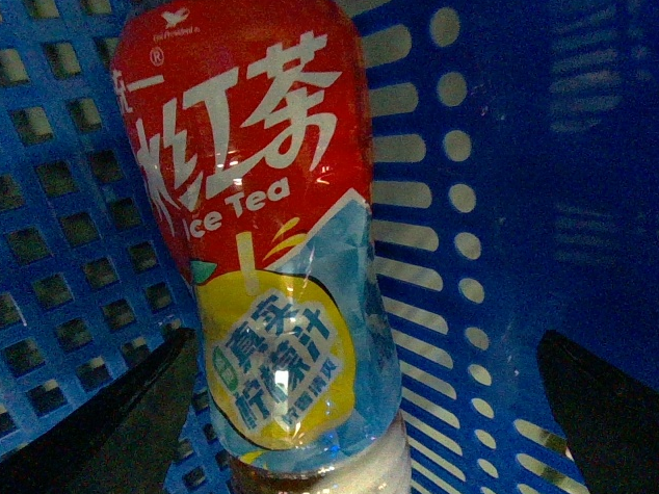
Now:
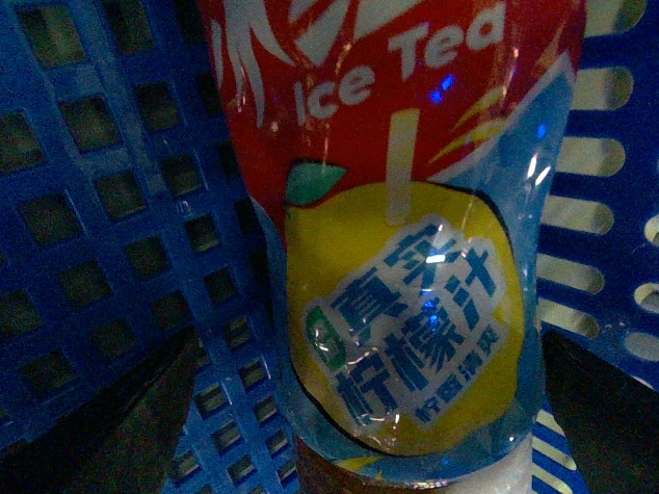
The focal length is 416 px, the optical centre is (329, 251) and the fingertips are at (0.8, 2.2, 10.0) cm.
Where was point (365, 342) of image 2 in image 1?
[248, 370]
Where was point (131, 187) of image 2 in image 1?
[108, 266]
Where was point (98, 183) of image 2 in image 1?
[84, 267]
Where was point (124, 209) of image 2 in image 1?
[102, 282]
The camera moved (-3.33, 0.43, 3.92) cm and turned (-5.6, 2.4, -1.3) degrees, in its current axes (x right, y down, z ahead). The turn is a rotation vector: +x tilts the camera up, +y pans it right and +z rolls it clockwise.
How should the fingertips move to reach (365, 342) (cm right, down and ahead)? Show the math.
Same point in image 1: (248, 370)
Lens distortion: small
With the camera's turn undone = (248, 370) rotated by (5.6, -2.4, 1.3) degrees = (230, 326)
Disparity in x = 230 - 365 = -135 px
Pixels from centre = 230 - 329 = -99 px
Depth = (focal length * move right - pixels from centre * move ahead) / disparity = (416 * (-3.33) - (-99) * 3.92) / (-135) = (-1385.28 - (-388.08)) / (-135) = -997.2 / (-135) = 7.4 cm
Right of the camera = (x - centre x) * depth / focal length = (365 - 329) * 7.4 / 416 = 0.6 cm
Down from the camera = (y - centre y) * depth / focal length = (342 - 251) * 7.4 / 416 = 1.6 cm
From the fingertips = (right, down, depth) - fingertips = (0.6, 1.6, 7.4) - (0.8, 2.2, 10.0) = (-0.2, -0.6, -2.6) cm
Between the fingers? no
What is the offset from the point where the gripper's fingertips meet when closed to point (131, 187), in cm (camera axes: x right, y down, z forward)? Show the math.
Same point in image 1: (108, 266)
Lens distortion: small
With the camera's turn undone = (108, 266) rotated by (5.6, -2.4, 1.3) degrees = (85, 220)
Disparity in x = 85 - 131 = -46 px
Pixels from centre = 85 - 329 = -244 px
Depth = (focal length * move right - pixels from centre * move ahead) / disparity = (416 * (-3.33) - (-244) * 3.92) / (-46) = (-1385.28 - (-956.48)) / (-46) = -428.8 / (-46) = 9.3 cm
Right of the camera = (x - centre x) * depth / focal length = (131 - 329) * 9.3 / 416 = -4.4 cm
Down from the camera = (y - centre y) * depth / focal length = (187 - 251) * 9.3 / 416 = -1.4 cm
From the fingertips = (right, down, depth) - fingertips = (-4.4, -1.4, 9.3) - (0.8, 2.2, 10.0) = (-5.2, -3.6, -0.7) cm
Between the fingers? no
